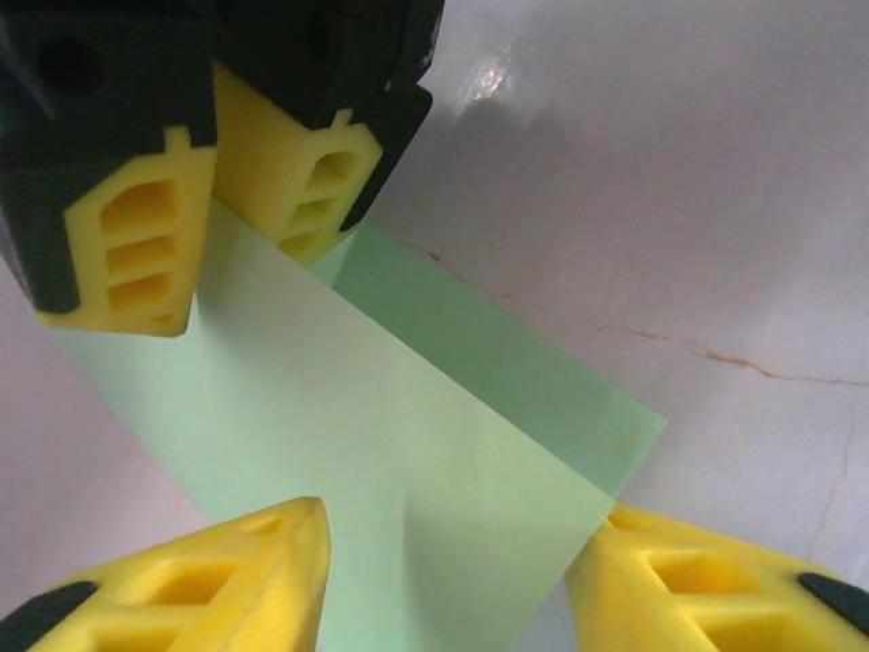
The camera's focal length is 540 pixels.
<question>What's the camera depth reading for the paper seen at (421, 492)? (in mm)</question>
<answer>Roughly 89 mm</answer>
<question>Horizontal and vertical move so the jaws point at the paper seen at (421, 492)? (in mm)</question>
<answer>Left 4 mm, up 8 mm</answer>
